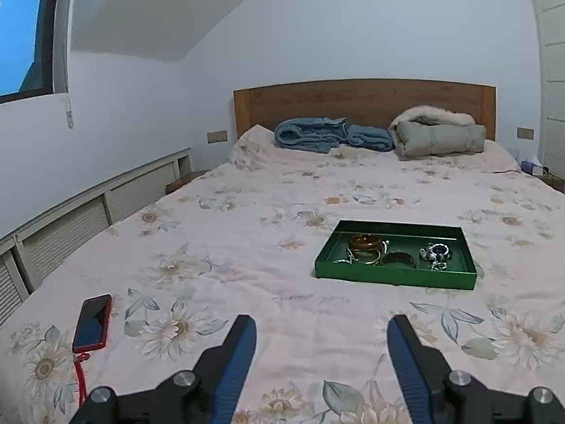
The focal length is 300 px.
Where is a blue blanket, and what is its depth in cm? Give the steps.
Location: (300, 133)
Edge pixels: (274, 134), (390, 136)
Size in the image = √((390 − 274)² + (136 − 134)²) = 116 px
True size ≈ 67.1 cm
Depth = focal length × true size / size in the image = 300 × 67.1 / 116 = 173.5 cm
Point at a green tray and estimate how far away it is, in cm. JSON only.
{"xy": [405, 237], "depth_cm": 70.0}
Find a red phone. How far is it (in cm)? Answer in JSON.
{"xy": [95, 314], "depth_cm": 45.7}
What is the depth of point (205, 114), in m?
2.027
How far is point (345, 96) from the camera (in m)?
1.844
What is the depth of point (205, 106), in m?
1.996
